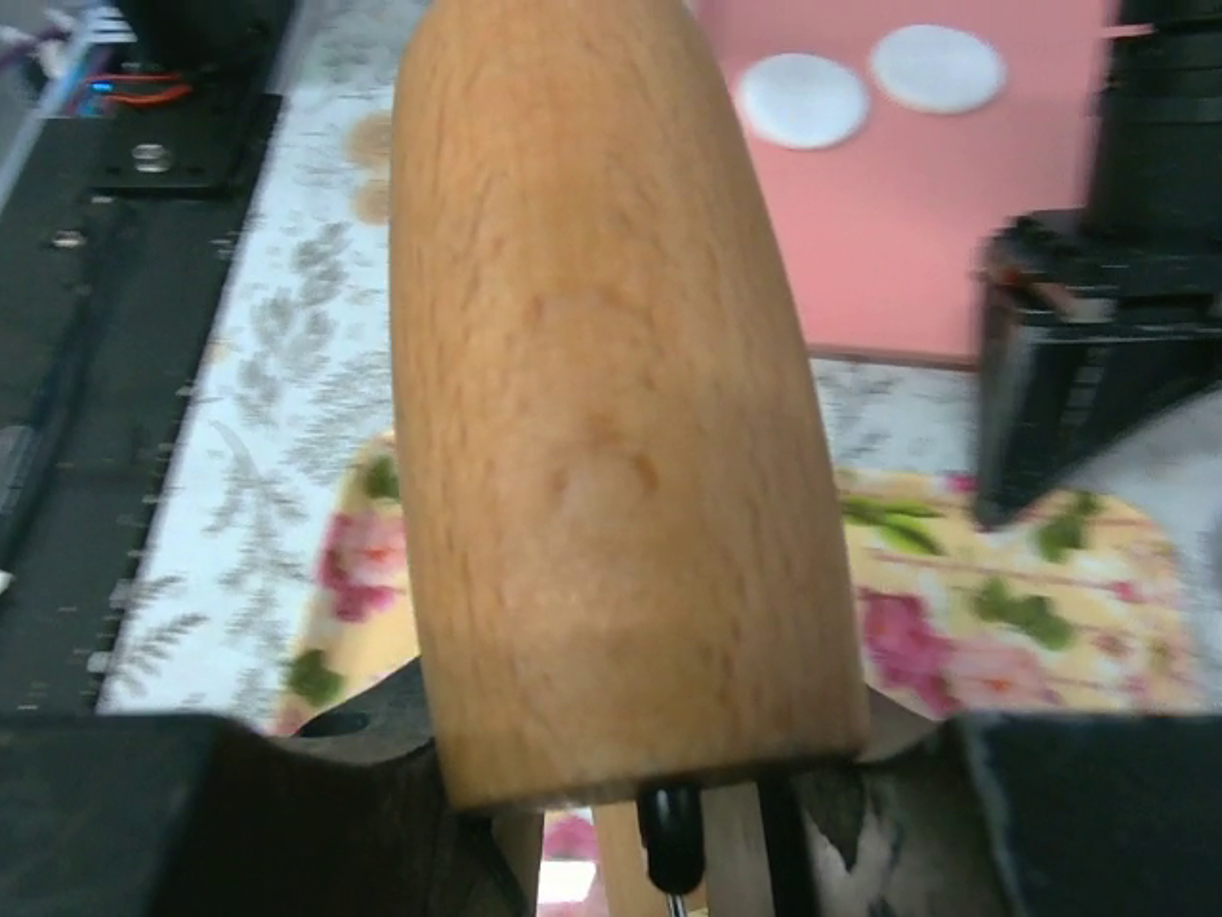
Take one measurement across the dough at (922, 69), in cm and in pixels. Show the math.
Real span ~ 6.6 cm
Edges: (871, 69), (1005, 69)
Apparent span = 1005 - 871 = 134 px
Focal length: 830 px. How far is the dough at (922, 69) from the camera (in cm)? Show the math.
Depth = focal length * real span / apparent span = 830 * 6.6 / 134 = 40.9 cm
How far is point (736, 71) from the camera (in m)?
0.411
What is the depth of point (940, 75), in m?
0.404
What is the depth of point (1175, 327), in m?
0.236
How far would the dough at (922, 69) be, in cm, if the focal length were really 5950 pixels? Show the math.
Depth = focal length * real span / apparent span = 5950 * 6.6 / 134 = 293.1 cm
